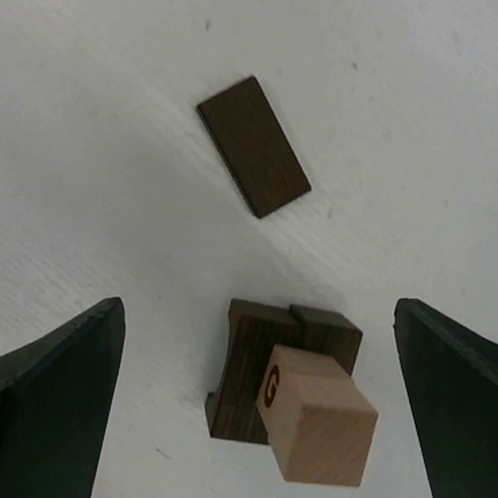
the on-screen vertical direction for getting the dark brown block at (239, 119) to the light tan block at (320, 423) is down
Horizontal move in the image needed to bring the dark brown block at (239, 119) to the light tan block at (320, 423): right.
